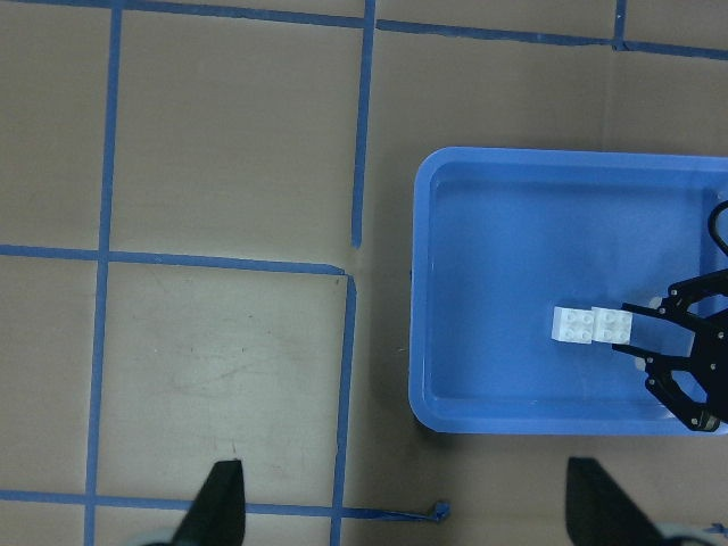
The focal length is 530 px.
Horizontally speaking, does the blue tray at (524, 232) need to move left or right to be in the middle of the image?
Left.
What 3D move in camera directions (left/right, up/down, forward/back) takes the block at (572, 323) to the position of the blue tray at (524, 232)? Use millimetres.
Left: 41 millimeters, up: 88 millimeters, forward: 17 millimeters.
Do you think the block at (572, 323) is narrow enough for the gripper fingers if they open to 20 millimeters? (Y/N)
N.
